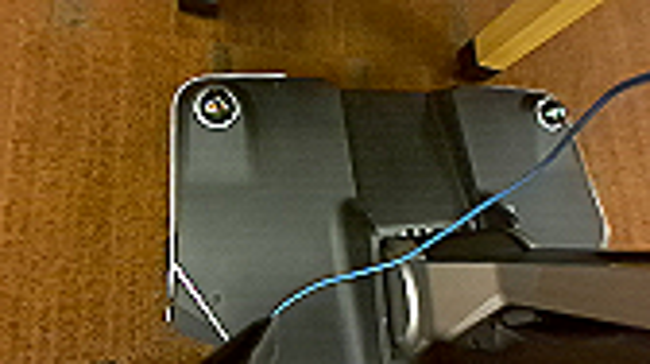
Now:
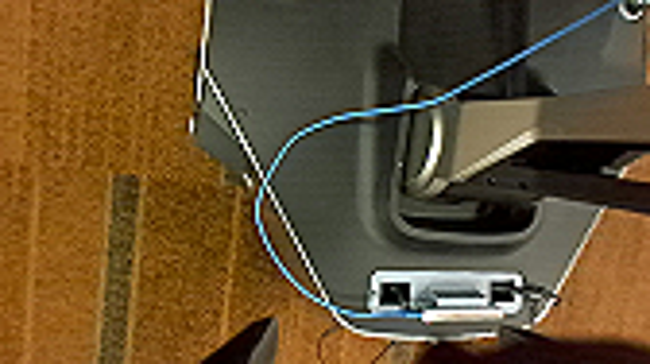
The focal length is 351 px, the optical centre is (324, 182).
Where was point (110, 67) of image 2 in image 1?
[83, 252]
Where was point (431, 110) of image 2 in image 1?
[400, 268]
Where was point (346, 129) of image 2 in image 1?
[323, 295]
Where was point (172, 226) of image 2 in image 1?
out of view
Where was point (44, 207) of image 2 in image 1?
out of view
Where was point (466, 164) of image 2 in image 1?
[447, 326]
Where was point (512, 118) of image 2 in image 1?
[477, 281]
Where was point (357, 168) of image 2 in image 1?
[343, 329]
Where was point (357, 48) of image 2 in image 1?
[319, 210]
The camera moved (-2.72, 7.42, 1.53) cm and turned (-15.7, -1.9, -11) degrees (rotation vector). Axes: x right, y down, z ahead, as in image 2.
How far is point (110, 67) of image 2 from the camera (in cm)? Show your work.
In image 1: (83, 252)
Lens distortion: small
Corrected for the turn = (83, 252) rotated by (15.7, 1.9, 11) degrees = (100, 110)
Disparity in y = 110 - 67 = 43 px
Pixels from centre = 110 - 182 = -72 px
Depth = (focal length * move down - pixels from centre * move ahead) / disparity = (351 * 7.42 - (-72) * 1.53) / 43 = (2604.42 - (-110.16)) / 43 = 2714.58 / 43 = 63.1 cm
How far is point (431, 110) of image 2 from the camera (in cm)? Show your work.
In image 1: (400, 268)
Lens distortion: small
Corrected for the turn = (400, 268) rotated by (15.7, 1.9, 11) degrees = (401, 185)
Disparity in y = 185 - 110 = 75 px
Pixels from centre = 185 - 182 = 3 px
Depth = (focal length * move down - pixels from centre * move ahead) / disparity = (351 * 7.42 - 3 * 1.53) / 75 = (2604.42 - 4.59) / 75 = 2599.83 / 75 = 34.7 cm
